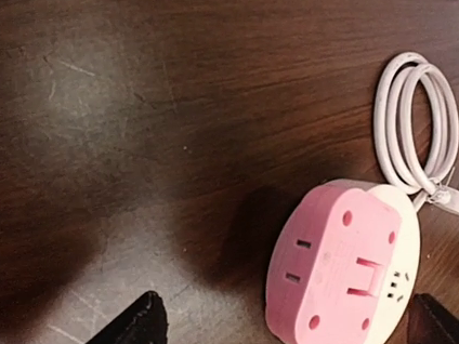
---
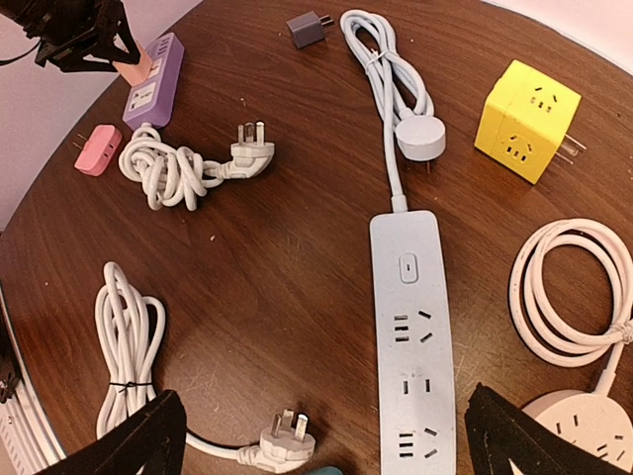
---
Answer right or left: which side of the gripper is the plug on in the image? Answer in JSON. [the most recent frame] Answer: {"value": "left"}
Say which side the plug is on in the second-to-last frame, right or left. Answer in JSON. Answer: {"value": "right"}
